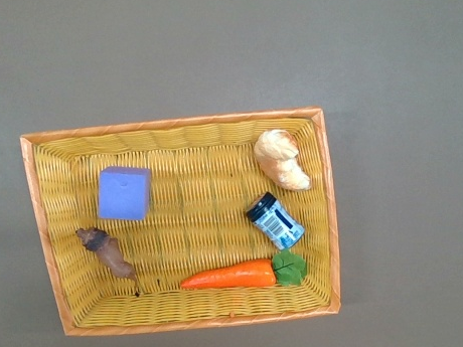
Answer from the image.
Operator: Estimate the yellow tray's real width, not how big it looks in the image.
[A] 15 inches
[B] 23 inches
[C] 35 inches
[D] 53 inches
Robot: A
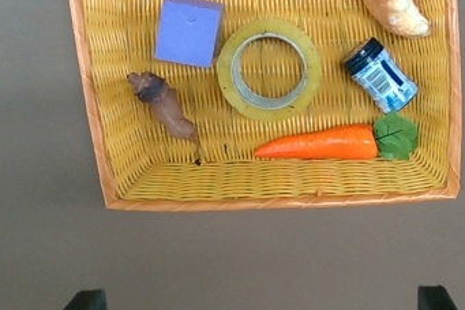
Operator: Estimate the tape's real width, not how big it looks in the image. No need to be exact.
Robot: 4 inches
